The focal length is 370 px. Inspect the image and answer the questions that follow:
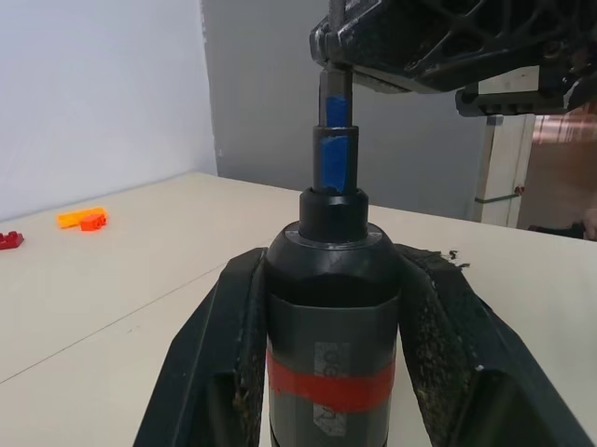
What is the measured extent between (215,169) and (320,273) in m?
0.87

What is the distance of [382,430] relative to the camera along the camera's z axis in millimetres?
94

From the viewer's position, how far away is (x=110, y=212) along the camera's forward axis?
59.3 centimetres

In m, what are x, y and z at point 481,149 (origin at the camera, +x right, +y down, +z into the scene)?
(0.291, -0.123, 0.585)

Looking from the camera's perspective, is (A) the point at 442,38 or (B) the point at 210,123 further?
(B) the point at 210,123

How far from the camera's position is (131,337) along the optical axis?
0.973 ft

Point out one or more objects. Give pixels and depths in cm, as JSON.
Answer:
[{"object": "electric screwdriver", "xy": [331, 308], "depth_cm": 7.7}]

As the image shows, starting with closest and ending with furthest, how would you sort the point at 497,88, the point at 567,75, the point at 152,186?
the point at 567,75
the point at 497,88
the point at 152,186

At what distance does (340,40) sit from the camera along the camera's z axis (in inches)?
2.87

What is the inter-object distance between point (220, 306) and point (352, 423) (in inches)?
1.70

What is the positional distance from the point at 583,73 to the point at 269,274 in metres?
0.10

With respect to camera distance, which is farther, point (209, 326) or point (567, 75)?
point (567, 75)

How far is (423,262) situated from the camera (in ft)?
0.26

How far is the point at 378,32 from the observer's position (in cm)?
7.2

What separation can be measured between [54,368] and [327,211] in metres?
0.28

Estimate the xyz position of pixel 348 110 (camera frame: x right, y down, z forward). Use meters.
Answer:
(0.010, -0.024, 0.076)

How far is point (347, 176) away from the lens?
3.05 inches

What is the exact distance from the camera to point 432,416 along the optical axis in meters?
0.07
